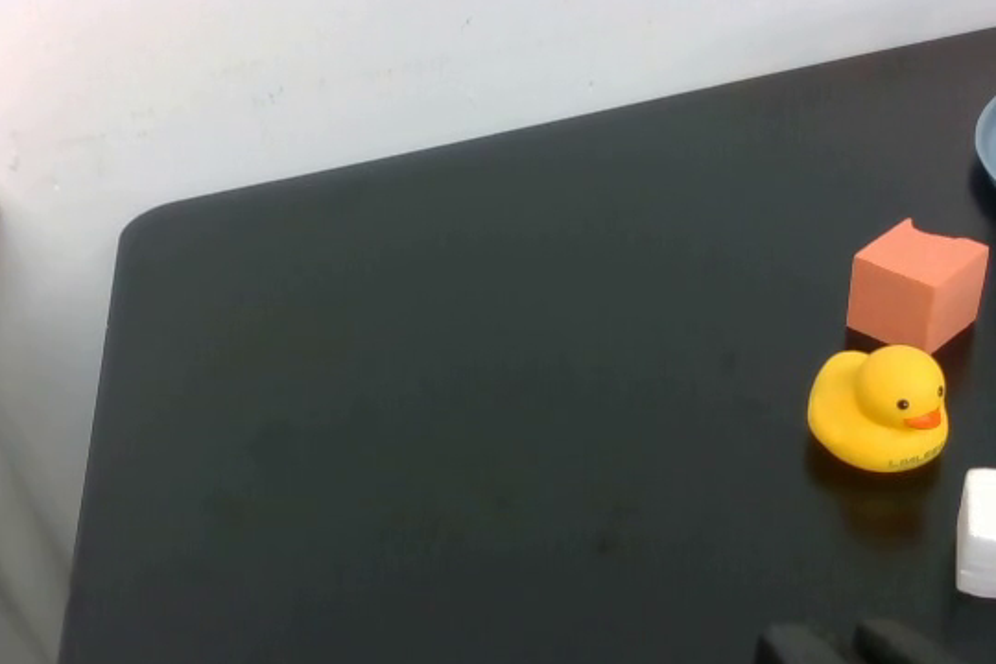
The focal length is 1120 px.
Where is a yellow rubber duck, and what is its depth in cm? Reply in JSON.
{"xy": [880, 412], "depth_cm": 42.9}
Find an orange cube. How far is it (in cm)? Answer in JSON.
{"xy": [917, 286], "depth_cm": 47.8}
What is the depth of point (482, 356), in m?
0.548
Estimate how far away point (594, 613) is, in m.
0.412
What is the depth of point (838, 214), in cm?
59.4
